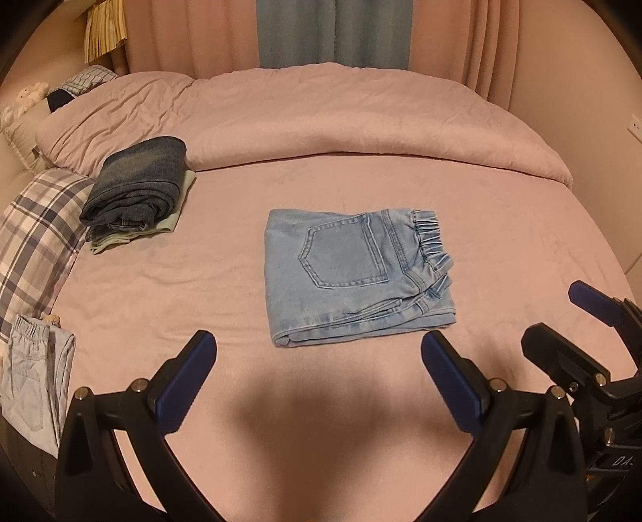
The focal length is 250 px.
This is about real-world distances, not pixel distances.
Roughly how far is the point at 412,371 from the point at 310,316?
12.7 cm

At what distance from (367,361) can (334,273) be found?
107 millimetres

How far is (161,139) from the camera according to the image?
38.1 centimetres

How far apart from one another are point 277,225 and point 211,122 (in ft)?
1.336

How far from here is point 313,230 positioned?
0.325 metres

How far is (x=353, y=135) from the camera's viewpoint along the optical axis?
1.548 ft

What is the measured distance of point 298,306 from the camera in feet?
0.850

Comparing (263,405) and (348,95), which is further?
(348,95)

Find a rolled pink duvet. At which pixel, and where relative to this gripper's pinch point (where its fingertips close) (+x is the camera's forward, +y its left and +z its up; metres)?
(321,117), offset (0.338, -0.001, 0.349)

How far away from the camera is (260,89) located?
714mm

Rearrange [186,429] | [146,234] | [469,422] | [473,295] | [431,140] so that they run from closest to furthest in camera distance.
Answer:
[469,422] → [186,429] → [473,295] → [146,234] → [431,140]

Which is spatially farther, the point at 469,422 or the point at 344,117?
the point at 344,117

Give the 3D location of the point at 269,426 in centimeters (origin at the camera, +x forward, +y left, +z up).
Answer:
(21.0, 5.3, -16.8)

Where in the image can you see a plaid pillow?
(32, 241)

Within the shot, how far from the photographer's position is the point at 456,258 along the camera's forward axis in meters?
0.322

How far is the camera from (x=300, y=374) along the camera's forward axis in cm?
24.7

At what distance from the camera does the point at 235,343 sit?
0.268 metres

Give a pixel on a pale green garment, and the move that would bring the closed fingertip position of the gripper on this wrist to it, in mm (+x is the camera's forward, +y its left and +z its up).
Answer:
(170, 222), offset (238, 261, 105)

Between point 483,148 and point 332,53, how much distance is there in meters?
0.954

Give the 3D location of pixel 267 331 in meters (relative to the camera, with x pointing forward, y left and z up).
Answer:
(0.279, 0.063, -0.079)
